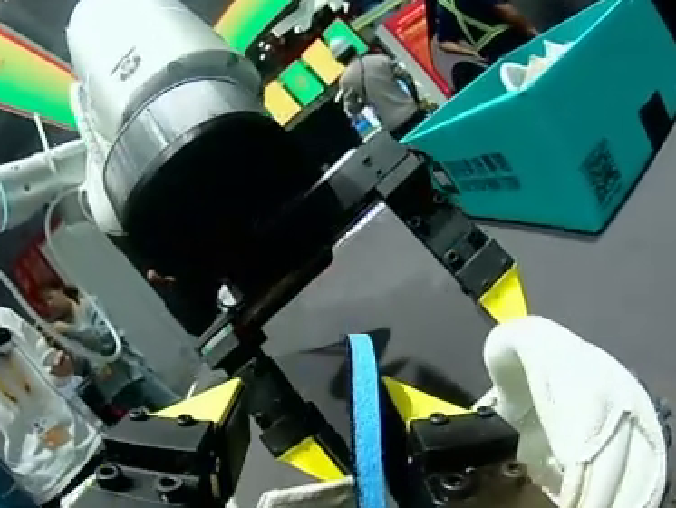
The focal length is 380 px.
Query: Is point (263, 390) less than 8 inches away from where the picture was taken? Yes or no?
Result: Yes.
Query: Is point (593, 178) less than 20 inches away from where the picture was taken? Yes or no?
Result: Yes.
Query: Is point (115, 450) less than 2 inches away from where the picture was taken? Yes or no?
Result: No.
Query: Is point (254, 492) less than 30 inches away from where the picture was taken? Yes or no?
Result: Yes.
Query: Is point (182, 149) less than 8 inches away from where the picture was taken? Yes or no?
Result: Yes.
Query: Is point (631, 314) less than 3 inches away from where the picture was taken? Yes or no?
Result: No.
